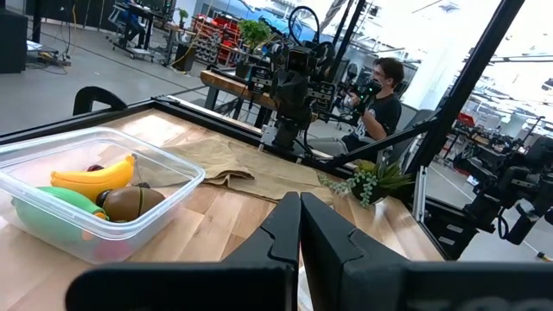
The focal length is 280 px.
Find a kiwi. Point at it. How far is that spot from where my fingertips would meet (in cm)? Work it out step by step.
Where the fingertips would meet: at (304, 206), depth ≈ 11.0 cm
Kiwi: at (130, 203), depth ≈ 29.9 cm
Forward = object depth − fingertip depth = 29.9 − 11.0 = 18.9 cm
Right of the fingertips ≈ -16.9 cm
Down from the fingertips ≈ 3.0 cm
Total distance = √(forward² + right² + down²) = √(18.9² + (-16.9)² + 3.0²) = 25.5 cm
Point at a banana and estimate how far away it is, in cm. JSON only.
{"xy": [95, 176], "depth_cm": 32.9}
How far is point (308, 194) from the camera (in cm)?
10.2
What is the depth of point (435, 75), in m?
4.224
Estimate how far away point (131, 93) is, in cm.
343.0
